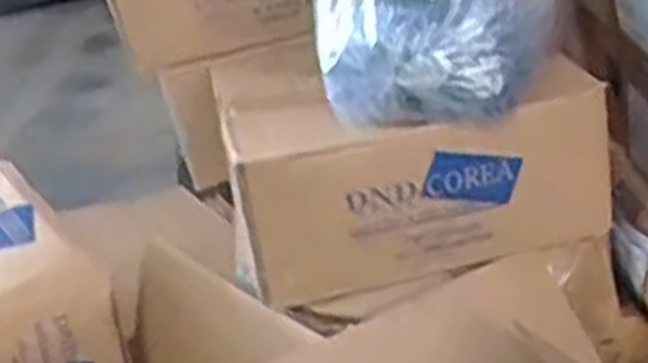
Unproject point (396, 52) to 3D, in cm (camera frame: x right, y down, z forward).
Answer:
(5.9, -10.6, 89.4)

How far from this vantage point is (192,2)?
1.18m

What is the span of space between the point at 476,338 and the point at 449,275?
0.06 m

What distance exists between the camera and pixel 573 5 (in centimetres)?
121.1

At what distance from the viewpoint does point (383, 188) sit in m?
0.92

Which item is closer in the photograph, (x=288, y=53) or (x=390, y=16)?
(x=390, y=16)

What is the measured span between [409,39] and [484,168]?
0.13 meters

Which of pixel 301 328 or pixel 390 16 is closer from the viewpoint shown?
pixel 390 16

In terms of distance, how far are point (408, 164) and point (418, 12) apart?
128 mm

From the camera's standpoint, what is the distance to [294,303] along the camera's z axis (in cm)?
98.5

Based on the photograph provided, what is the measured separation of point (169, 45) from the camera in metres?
1.20

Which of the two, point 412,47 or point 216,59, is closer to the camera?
point 412,47

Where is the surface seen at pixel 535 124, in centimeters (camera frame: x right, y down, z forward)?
(18.1, -4.9, 92.5)

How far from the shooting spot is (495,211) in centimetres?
95.0

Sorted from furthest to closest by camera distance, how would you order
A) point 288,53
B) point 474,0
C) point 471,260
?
point 288,53 > point 471,260 > point 474,0

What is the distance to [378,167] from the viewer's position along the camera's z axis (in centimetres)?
90.9

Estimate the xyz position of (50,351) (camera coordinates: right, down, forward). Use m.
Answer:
(-0.241, 0.151, 0.999)

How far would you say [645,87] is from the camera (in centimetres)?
105.4

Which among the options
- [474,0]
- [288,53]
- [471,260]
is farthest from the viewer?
[288,53]

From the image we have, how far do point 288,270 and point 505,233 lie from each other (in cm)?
19.4

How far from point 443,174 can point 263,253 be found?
17.1cm

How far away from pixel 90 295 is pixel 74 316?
2.3cm

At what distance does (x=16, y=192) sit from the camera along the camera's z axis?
1.17m
